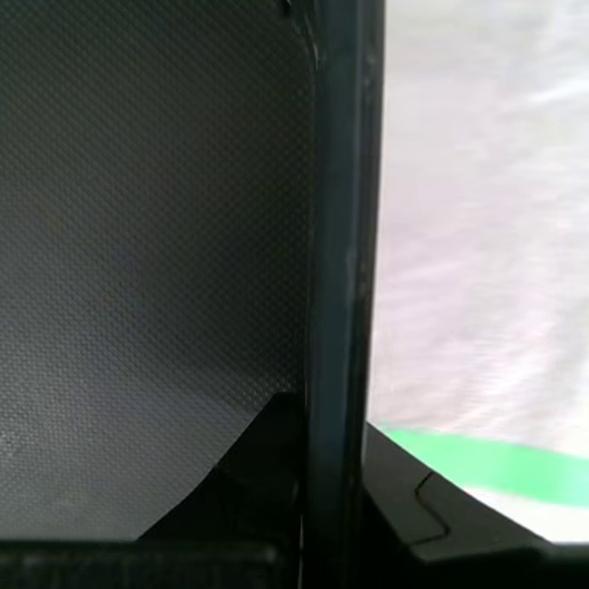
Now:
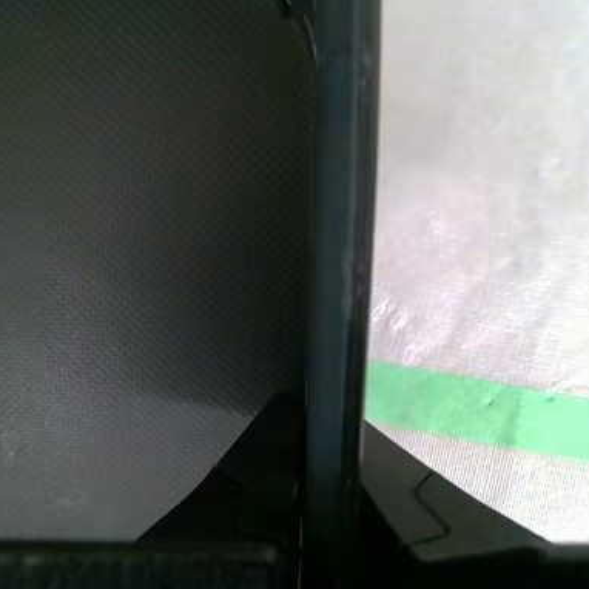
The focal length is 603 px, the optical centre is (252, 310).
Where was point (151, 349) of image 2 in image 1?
moved
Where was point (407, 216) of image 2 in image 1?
hidden
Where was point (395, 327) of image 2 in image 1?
hidden
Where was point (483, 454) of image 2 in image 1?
hidden
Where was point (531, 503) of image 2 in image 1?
hidden
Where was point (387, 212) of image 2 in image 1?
hidden
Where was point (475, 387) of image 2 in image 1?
hidden
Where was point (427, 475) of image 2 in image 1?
on the gripper
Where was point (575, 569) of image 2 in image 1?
on the gripper
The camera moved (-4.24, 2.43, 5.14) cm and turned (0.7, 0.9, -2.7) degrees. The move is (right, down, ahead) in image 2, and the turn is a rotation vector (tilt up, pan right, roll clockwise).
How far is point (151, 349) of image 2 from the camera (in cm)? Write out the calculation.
In image 1: it moved, so can't triangulate
Depth by eye ≈ 14.9 cm
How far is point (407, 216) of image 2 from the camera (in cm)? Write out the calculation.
In image 1: hidden, so can't triangulate
Depth by eye ≈ 16.8 cm
